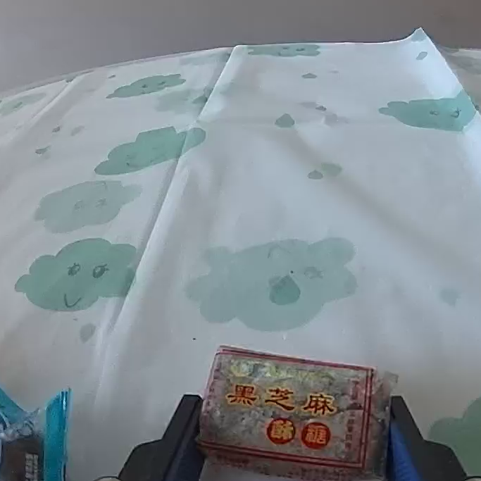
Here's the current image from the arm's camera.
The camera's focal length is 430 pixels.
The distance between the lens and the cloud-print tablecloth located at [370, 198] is 20 cm.
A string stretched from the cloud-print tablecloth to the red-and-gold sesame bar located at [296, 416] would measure 12 cm.
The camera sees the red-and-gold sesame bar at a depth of 11 cm.
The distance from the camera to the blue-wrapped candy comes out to 10 cm.
